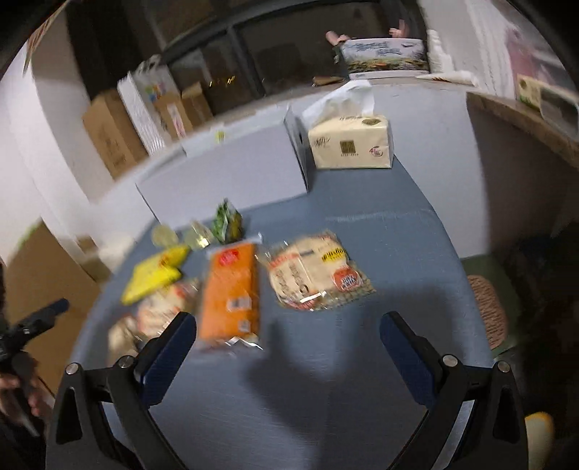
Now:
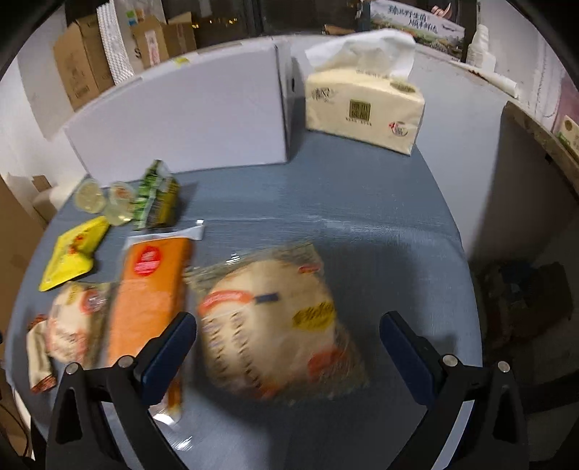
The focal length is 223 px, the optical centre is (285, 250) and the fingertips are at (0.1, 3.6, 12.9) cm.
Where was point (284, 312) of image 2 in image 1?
[316, 257]
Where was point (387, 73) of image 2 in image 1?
[359, 113]
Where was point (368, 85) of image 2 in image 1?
[348, 128]
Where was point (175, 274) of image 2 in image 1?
[249, 260]
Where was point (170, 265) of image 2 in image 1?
[245, 257]
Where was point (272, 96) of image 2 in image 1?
[288, 151]
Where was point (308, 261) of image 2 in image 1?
[326, 234]
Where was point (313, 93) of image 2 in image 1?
[315, 143]
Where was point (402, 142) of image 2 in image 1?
[382, 160]
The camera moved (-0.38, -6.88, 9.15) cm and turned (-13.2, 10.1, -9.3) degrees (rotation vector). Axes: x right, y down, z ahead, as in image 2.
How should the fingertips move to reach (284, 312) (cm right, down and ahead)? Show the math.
Same point in image 1: (316, 257)
Lens distortion: small
Without the rotation = (316, 257) rotated by (13.2, -10.1, 9.3) degrees = (279, 207)
Disparity in y = 207 − 312 = -105 px
Pixels from centre = 207 − 250 = -43 px
Depth = (focal length × move down − pixels from centre × move ahead) ÷ disparity = (223 × (-6.88) − (-43) × 9.15) ÷ (-105) = (-1534.24 − (-393.45)) ÷ (-105) = -1140.79 ÷ (-105) = 10.9 cm
Right of the camera ≈ -0.1 cm
Down from the camera ≈ 3.2 cm
From the fingertips = (right, down, depth) − fingertips = (-0.1, 3.2, 10.9) − (0.1, 3.6, 12.9) = (-0.2, -0.4, -2.0) cm
Between the fingers? yes
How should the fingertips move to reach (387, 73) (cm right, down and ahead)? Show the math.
Same point in image 1: (359, 113)
Lens distortion: too large to triangulate
Depth by eye ≈ 17.0 cm
Right of the camera ≈ 11.4 cm
Down from the camera ≈ -19.8 cm
From the fingertips = (right, down, depth) − fingertips = (11.4, -19.8, 17.0) − (0.1, 3.6, 12.9) = (11.3, -23.4, 4.1) cm
Between the fingers? no
